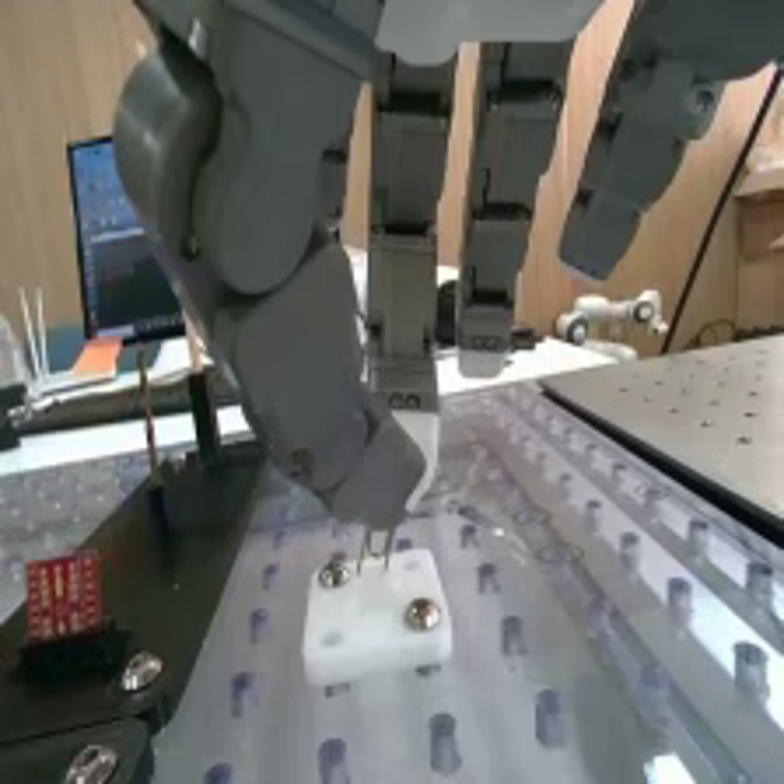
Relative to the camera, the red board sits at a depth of 135 mm.
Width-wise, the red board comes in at 19 mm.
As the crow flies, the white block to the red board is 89 mm.
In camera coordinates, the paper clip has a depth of 168 mm.
